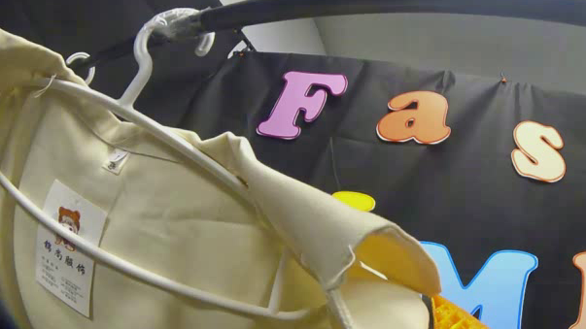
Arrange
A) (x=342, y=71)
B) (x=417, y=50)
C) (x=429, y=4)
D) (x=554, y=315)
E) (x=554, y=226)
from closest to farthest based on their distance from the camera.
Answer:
(x=429, y=4) < (x=554, y=315) < (x=554, y=226) < (x=342, y=71) < (x=417, y=50)

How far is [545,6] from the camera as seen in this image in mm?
72

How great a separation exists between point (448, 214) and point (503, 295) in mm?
261

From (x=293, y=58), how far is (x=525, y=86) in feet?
2.957

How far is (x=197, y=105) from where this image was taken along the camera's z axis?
1173 mm

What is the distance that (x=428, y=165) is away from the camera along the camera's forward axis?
2.528ft

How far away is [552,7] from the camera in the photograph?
7.1cm

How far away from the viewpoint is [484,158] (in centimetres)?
71.8

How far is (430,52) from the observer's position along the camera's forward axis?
2.337 meters

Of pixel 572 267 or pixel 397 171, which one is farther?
pixel 397 171

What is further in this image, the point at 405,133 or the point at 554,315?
the point at 405,133

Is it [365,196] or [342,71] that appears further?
[342,71]

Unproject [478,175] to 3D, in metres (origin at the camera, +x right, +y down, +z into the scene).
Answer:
(0.471, 0.034, 0.699)

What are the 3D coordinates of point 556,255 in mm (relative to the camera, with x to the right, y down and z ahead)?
(578, 257, 501)

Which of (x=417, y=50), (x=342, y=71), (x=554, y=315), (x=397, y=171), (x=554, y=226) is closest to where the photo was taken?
(x=554, y=315)

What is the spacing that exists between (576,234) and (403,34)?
2315 millimetres

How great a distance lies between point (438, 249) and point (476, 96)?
1.927 feet

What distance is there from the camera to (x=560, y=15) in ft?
0.231

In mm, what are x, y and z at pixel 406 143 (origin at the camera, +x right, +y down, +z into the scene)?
(319, -69, 839)

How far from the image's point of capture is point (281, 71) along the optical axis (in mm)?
1195

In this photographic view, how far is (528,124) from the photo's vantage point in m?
0.724

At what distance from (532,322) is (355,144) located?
0.715 meters

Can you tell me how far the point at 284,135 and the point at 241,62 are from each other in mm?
526
